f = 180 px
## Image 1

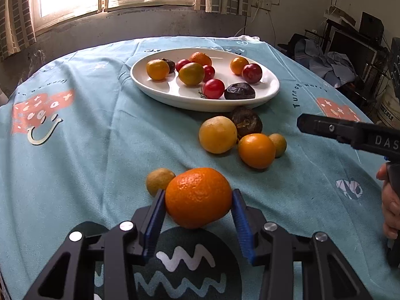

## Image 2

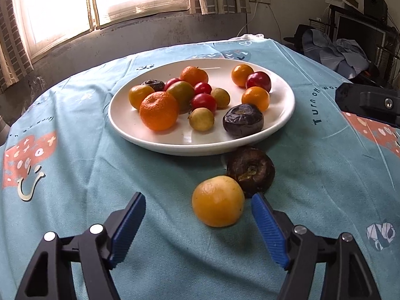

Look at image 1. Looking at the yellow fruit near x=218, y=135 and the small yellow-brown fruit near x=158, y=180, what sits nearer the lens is the small yellow-brown fruit.
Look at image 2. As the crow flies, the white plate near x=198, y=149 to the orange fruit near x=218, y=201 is 5 cm.
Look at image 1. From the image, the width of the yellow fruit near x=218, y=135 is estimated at 4 cm.
